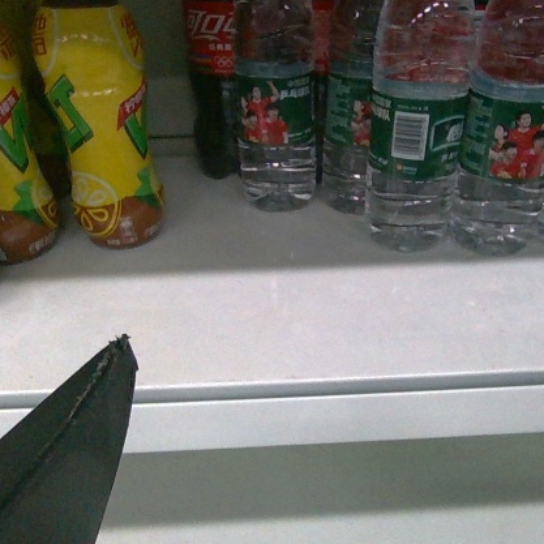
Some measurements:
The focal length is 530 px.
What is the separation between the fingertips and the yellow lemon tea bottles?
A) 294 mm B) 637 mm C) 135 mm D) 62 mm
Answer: A
